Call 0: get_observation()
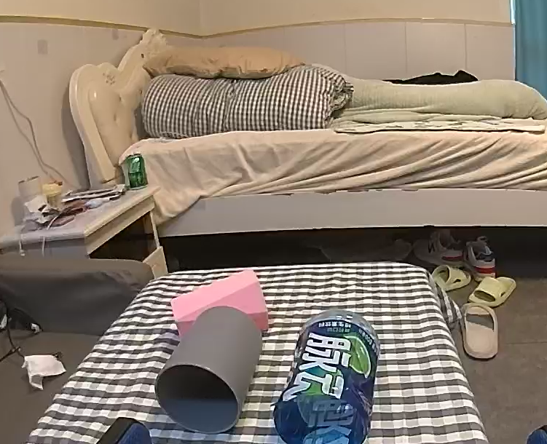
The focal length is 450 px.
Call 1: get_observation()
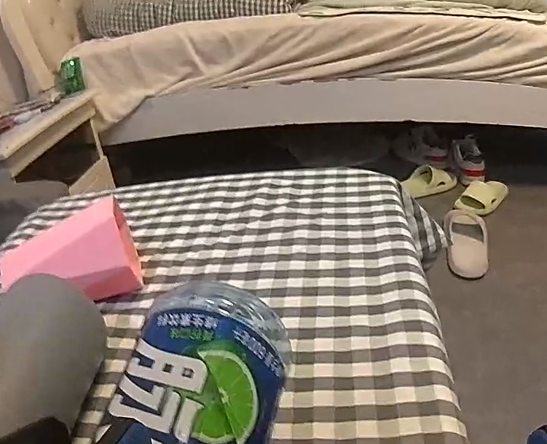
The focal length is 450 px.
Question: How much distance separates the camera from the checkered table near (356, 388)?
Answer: 0.21 m

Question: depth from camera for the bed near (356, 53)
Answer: 1.23 m

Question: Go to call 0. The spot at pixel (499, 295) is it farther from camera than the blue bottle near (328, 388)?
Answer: Yes

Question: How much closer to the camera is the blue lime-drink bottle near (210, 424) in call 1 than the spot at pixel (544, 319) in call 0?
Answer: 1.14 m

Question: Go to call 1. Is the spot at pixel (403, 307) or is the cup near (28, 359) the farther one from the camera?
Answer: The spot at pixel (403, 307)

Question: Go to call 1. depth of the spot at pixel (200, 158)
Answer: 1.64 m

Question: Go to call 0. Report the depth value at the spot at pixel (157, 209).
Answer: 1.63 m

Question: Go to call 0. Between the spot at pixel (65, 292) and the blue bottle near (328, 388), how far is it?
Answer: 0.84 m

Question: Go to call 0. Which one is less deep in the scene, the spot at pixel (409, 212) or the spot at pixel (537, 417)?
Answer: The spot at pixel (537, 417)

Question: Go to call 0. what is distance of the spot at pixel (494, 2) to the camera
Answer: 2.52 m

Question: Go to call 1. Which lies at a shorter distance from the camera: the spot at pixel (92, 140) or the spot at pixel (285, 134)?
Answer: The spot at pixel (92, 140)

